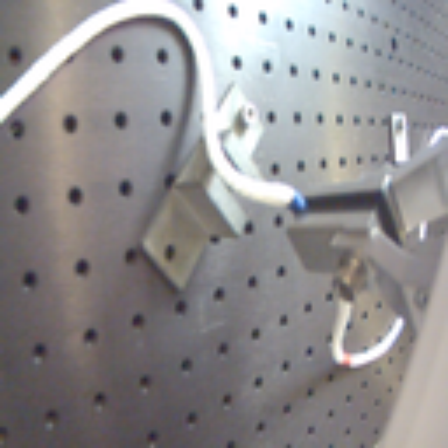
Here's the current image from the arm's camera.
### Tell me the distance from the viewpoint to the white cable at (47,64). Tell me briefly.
Estimated at 5.4 inches.

